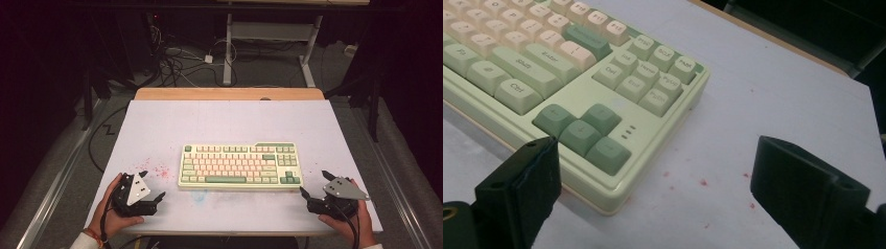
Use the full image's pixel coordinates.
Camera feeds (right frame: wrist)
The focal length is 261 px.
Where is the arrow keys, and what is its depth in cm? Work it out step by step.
Pixel: (582, 136)
Edge pixels: (569, 148), (590, 124)
Span in pixels = sqrt((590 - 569)**2 + (148 - 124)**2) = 32 px
Physical span ~ 1.7 cm
Distance from the camera = focal length * physical span / span in pixels = 261 * 1.7 / 32 = 13.9 cm
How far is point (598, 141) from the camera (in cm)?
14.3
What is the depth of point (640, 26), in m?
0.31
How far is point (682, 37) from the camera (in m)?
0.32
